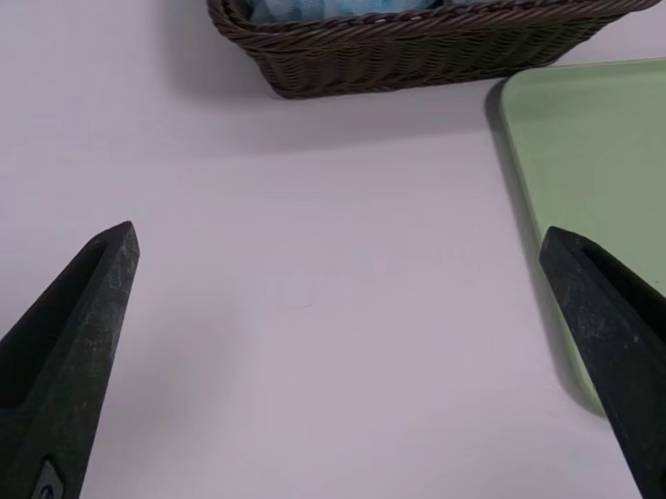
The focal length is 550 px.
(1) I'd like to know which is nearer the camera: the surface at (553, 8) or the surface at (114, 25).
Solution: surface at (553, 8)
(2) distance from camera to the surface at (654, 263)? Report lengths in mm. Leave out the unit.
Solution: 372
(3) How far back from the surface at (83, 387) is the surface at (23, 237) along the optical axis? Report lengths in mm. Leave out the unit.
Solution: 291
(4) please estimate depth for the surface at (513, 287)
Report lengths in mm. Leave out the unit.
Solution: 365
